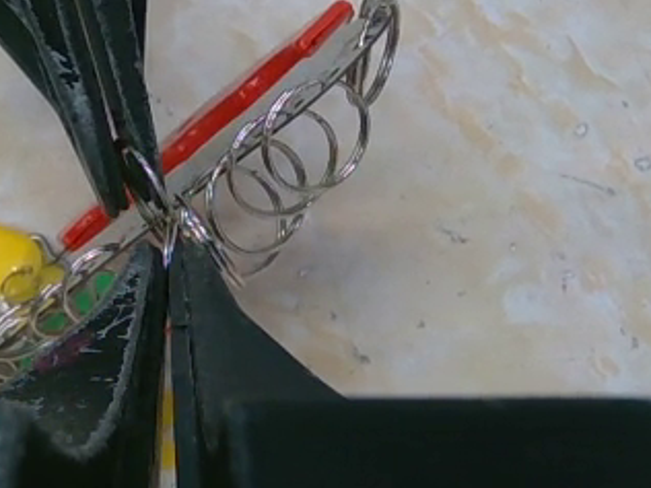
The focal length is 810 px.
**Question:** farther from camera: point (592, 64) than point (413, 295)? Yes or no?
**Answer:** yes

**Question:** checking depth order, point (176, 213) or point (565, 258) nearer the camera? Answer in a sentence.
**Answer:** Between point (565, 258) and point (176, 213), the nearer to the camera turns out to be point (176, 213).

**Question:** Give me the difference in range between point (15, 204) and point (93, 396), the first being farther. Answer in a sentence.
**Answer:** The depth offset of point (15, 204) relative to point (93, 396) is 173 mm.

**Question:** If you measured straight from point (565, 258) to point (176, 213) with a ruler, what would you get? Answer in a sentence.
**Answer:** A straight line from point (565, 258) to point (176, 213) would be 170 mm long.

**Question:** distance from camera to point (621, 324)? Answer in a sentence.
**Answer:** Point (621, 324) is at a depth of 280 mm.

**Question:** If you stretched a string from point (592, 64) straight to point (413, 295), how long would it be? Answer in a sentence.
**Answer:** The direct distance between point (592, 64) and point (413, 295) works out to 122 mm.

